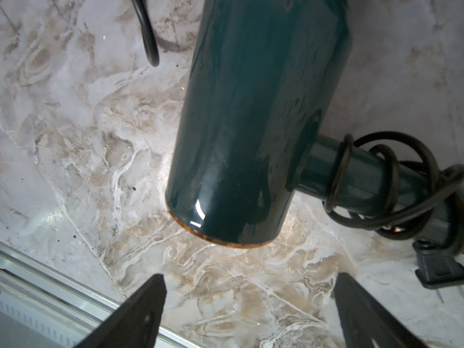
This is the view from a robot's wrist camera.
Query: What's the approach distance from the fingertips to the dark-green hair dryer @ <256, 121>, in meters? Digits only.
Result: 0.017
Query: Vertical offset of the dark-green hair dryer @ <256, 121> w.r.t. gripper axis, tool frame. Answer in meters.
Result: up 0.070
